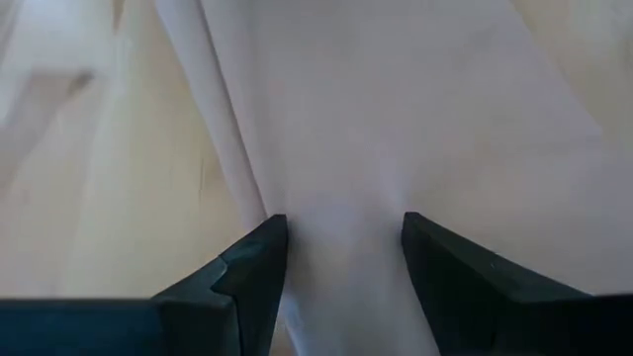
the cloth located at (340, 232) distance from lens	11 cm
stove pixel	Not in the image
